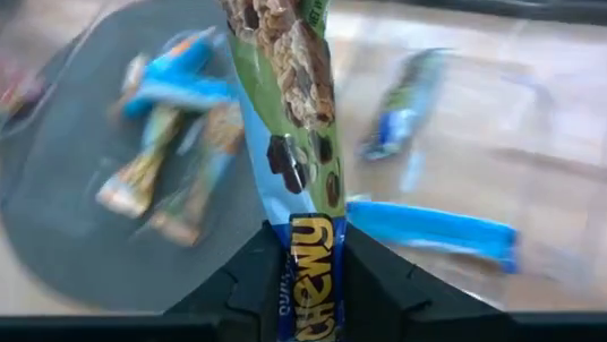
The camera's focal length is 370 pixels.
Point (420, 10) is at a depth of thirty-nine centimetres.
Out of point (216, 9) and point (356, 328), the one further from the camera is point (216, 9).
Between point (36, 93) and point (487, 191), the greater distance from the camera belongs to point (36, 93).
Point (555, 148) is at a depth of thirty-two centimetres.
The z-distance from the camera to point (466, 267) is twenty-nine centimetres.
